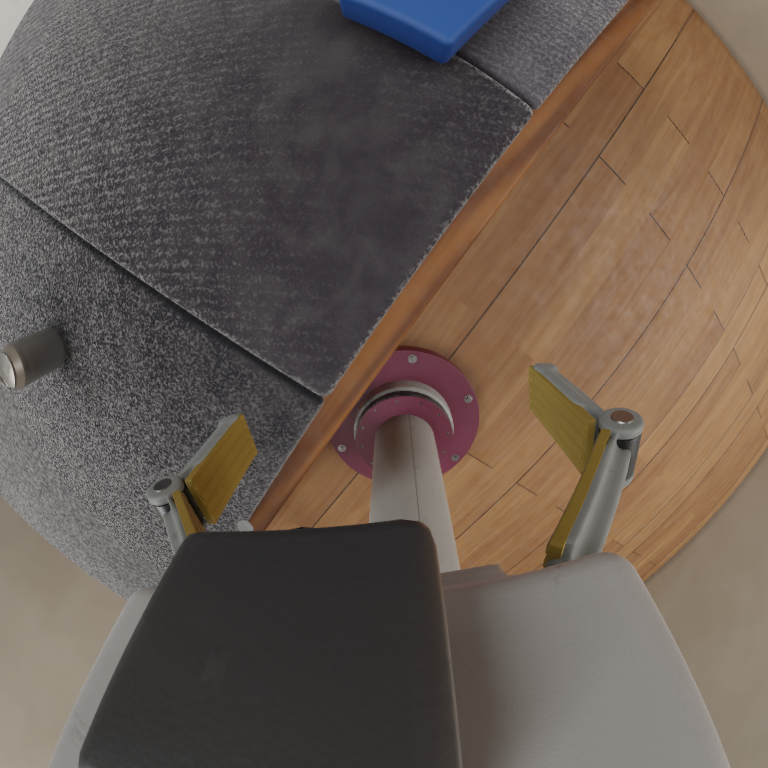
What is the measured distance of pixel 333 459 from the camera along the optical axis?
1.198m

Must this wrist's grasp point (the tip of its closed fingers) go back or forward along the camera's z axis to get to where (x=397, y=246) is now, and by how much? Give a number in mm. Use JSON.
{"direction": "forward", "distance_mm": 162}

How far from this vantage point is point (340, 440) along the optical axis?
1114 millimetres

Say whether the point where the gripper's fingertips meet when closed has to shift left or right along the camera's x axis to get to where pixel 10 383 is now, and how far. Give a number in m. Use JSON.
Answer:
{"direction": "left", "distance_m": 0.504}

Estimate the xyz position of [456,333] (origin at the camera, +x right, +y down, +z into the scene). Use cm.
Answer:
(21.4, -14.9, 102.2)

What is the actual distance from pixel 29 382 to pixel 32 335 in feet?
0.220

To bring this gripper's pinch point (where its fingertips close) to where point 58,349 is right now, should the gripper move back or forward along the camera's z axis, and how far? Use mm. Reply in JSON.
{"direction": "forward", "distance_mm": 185}

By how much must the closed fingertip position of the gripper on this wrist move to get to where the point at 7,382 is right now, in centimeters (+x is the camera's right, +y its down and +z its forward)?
(-51.3, -1.6, 11.3)

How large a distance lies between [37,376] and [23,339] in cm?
5.7

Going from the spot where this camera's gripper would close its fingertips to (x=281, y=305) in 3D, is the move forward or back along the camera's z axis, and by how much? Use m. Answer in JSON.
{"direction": "forward", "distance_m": 0.186}

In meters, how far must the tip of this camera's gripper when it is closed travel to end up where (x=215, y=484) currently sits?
0.087

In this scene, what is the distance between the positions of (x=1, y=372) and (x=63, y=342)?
0.112m

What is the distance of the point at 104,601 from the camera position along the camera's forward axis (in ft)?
3.453

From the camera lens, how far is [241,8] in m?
0.215

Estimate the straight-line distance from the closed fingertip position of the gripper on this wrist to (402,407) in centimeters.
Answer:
79.2

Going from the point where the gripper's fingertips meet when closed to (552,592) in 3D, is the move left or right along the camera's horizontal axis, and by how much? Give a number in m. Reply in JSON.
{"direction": "right", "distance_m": 0.024}

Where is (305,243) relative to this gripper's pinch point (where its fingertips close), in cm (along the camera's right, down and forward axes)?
(-8.0, -15.6, 16.1)

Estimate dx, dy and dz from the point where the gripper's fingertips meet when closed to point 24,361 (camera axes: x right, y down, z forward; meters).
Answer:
(-0.472, -0.043, 0.120)

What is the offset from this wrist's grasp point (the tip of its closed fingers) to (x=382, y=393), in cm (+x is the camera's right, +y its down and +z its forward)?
(-0.5, 1.3, 81.8)

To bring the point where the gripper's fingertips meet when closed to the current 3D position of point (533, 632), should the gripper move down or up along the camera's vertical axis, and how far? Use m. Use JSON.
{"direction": "down", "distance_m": 0.019}
